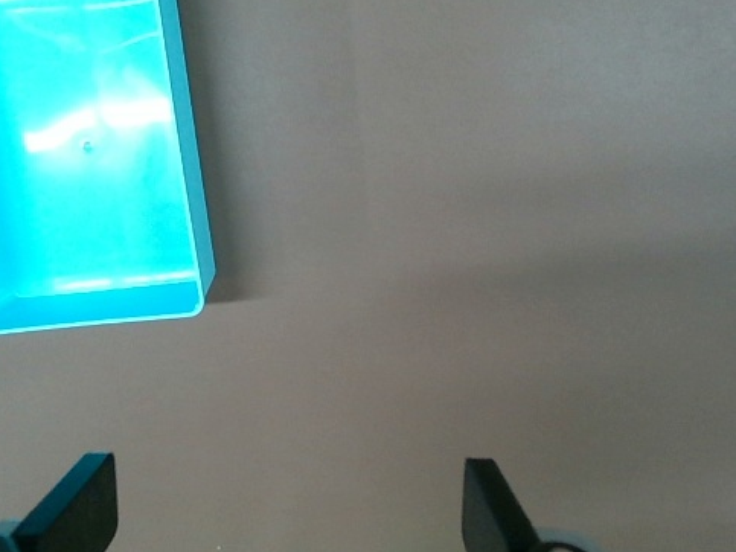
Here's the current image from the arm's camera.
Report the depth value at the point at column 95, row 278.
24.0 in
What's the z-distance of the point at column 334, row 295 from the camera?
24.6 in
What depth would a depth sensor at the camera report for the point at column 416, row 259?
24.5 in
Please identify which of the point at column 171, row 479 and the point at column 110, row 96 is nearest the camera.
The point at column 110, row 96
